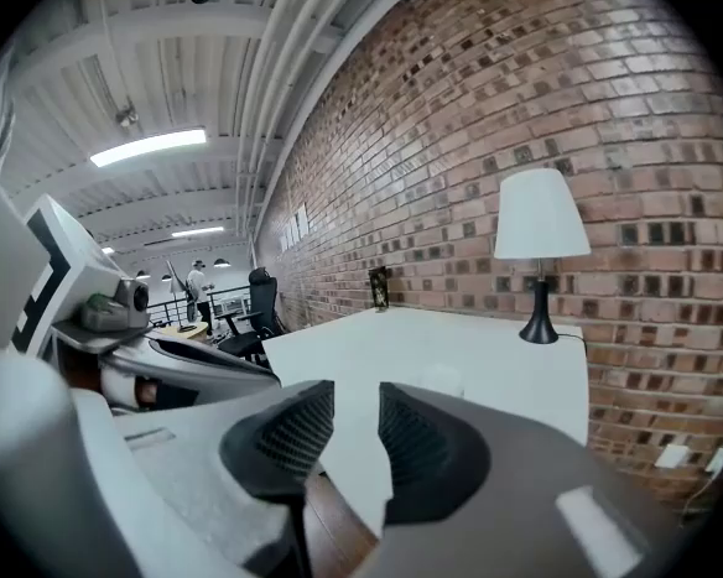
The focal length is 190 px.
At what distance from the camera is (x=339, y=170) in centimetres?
107.1

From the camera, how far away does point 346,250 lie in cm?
118.1

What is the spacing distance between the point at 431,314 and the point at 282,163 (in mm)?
2491

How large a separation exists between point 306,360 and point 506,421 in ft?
1.538

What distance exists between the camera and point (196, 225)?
3718mm

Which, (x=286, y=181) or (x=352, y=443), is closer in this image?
(x=352, y=443)

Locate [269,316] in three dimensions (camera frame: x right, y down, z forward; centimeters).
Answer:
(-88.7, 26.2, 167.1)

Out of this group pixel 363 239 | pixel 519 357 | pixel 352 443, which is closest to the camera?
pixel 352 443

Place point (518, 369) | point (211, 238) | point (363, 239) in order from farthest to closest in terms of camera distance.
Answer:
point (211, 238) → point (363, 239) → point (518, 369)

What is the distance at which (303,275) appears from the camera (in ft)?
6.389

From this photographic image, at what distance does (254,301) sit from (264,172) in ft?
8.038

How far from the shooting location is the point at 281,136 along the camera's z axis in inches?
78.55

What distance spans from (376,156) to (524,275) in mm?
810

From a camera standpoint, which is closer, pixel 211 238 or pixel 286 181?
pixel 286 181

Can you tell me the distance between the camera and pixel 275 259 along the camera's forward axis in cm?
312.0

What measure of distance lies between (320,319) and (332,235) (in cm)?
86.4

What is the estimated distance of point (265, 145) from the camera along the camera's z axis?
66.36 inches

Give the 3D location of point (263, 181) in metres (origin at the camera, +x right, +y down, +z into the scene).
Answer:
(-1.870, -2.066, 3.020)

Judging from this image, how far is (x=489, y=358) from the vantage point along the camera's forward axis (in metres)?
0.334

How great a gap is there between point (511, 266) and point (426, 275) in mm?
320

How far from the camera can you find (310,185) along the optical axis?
145.6 cm

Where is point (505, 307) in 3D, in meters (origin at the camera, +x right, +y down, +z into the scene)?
(0.446, 0.057, 0.494)

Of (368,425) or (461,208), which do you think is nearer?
(368,425)
